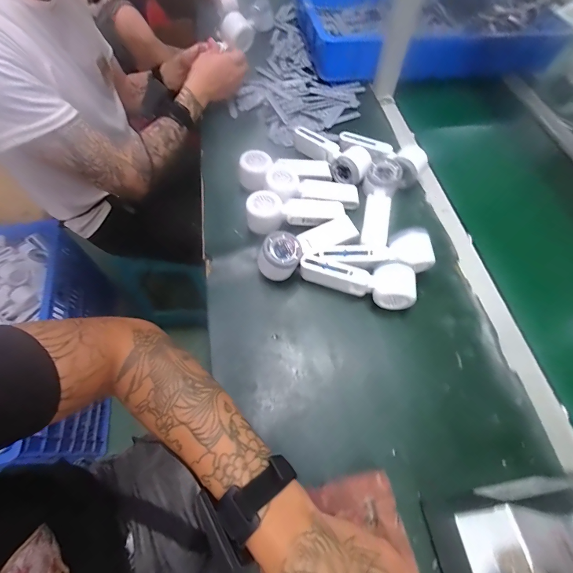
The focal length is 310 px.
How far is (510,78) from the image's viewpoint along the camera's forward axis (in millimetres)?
718

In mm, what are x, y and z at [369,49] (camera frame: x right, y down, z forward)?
(179, -514, 665)

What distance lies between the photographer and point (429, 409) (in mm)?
394

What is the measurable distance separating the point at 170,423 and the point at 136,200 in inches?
20.37

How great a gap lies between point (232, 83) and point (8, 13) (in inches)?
13.47

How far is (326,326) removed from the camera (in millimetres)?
449

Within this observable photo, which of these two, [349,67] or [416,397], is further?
[349,67]

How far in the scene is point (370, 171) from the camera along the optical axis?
0.52 meters

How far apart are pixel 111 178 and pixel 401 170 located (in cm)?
51.0

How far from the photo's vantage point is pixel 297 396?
399 millimetres

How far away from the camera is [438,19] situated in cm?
72.5

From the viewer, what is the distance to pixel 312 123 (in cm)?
64.8

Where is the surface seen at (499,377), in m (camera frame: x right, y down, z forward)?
(0.280, 0.119, 0.402)

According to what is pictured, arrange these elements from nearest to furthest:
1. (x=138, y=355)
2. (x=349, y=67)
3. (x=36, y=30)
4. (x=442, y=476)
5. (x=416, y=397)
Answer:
(x=138, y=355) → (x=442, y=476) → (x=416, y=397) → (x=36, y=30) → (x=349, y=67)

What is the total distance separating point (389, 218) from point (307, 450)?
368 mm

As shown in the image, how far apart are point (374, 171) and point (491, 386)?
0.37 meters

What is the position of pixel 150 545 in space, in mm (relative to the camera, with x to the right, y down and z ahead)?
(-176, 336, 397)

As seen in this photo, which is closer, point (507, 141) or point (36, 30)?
point (36, 30)

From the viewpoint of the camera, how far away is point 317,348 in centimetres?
43.4

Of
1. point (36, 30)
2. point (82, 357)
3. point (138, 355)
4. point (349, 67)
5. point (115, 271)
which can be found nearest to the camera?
point (82, 357)

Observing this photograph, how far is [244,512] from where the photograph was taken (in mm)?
235

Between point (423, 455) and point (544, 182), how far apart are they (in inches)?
37.54

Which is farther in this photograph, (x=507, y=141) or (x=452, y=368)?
(x=507, y=141)
